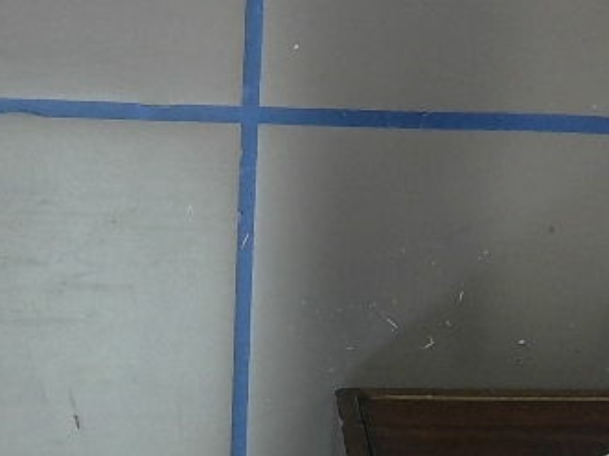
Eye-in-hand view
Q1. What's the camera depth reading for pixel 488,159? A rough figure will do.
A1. around 50 cm

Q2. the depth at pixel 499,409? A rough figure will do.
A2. around 50 cm

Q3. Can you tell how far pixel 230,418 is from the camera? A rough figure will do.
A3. around 53 cm

